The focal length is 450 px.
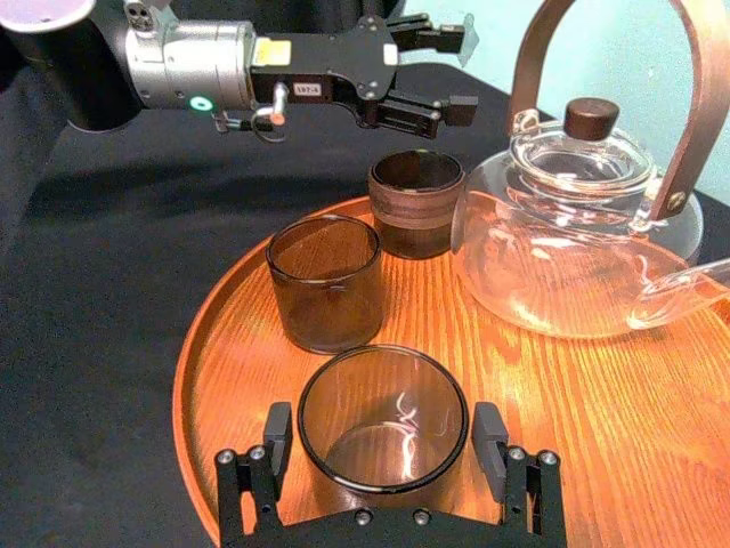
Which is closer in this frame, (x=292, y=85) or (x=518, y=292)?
(x=518, y=292)

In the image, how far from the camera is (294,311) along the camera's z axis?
0.831ft

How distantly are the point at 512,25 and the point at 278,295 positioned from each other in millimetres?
539

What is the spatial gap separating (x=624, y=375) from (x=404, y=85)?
1.858 ft

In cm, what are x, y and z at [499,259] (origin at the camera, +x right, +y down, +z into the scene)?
(7.6, -1.2, 25.8)

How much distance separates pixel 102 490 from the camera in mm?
217

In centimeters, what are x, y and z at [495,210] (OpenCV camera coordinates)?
(7.4, -4.1, 26.0)

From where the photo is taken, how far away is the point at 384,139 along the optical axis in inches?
20.74

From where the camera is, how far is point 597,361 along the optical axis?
255 mm

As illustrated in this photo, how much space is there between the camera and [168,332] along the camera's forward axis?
299 mm

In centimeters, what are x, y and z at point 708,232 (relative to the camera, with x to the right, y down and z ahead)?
(26.8, -3.8, 34.9)

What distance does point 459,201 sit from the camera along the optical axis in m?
0.290

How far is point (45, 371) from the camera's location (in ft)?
0.916

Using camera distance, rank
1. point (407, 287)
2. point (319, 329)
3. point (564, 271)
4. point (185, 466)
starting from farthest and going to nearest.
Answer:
point (407, 287)
point (319, 329)
point (564, 271)
point (185, 466)

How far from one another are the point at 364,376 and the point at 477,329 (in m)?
0.112

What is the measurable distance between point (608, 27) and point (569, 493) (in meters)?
0.463

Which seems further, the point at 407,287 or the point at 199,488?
the point at 407,287

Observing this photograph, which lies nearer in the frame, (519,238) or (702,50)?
(702,50)

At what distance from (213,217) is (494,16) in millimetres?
492

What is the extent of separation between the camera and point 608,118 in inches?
9.05

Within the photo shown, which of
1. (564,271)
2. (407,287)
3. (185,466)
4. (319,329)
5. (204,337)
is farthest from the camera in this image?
(407,287)

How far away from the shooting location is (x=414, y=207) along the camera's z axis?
1.003 feet

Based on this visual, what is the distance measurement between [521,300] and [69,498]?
254mm
